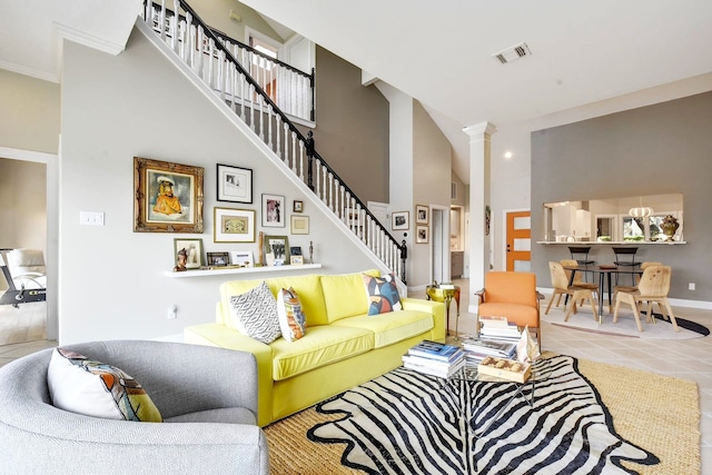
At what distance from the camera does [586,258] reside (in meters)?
6.98

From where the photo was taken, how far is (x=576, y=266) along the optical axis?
5.54 m

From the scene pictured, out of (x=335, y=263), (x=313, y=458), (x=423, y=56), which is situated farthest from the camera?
(x=335, y=263)

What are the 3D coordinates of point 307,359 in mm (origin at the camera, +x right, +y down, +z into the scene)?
(-311, 787, 2254)

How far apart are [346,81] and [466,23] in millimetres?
4530

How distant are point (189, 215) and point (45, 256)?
5.75 feet

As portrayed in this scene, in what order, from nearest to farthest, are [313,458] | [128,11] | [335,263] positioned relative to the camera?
[313,458], [128,11], [335,263]

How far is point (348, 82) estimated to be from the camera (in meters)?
7.18

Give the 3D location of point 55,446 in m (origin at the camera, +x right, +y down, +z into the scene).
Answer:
(-0.69, 0.48, 0.80)

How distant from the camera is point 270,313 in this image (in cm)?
247

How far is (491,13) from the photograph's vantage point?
282cm

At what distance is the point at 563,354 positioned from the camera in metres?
3.44

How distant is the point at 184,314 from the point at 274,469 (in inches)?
96.0

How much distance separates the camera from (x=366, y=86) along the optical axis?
7555mm

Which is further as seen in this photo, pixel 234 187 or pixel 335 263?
pixel 335 263

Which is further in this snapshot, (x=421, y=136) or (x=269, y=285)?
(x=421, y=136)

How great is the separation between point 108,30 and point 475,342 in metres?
3.86

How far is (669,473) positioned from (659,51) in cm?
351

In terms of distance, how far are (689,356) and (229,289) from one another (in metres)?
4.32

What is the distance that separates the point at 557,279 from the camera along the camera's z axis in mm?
5105

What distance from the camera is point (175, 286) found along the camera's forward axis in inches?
143

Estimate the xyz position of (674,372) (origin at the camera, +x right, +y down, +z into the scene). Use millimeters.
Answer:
(2739, 1157, 3012)

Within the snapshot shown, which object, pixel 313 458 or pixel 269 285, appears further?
pixel 269 285
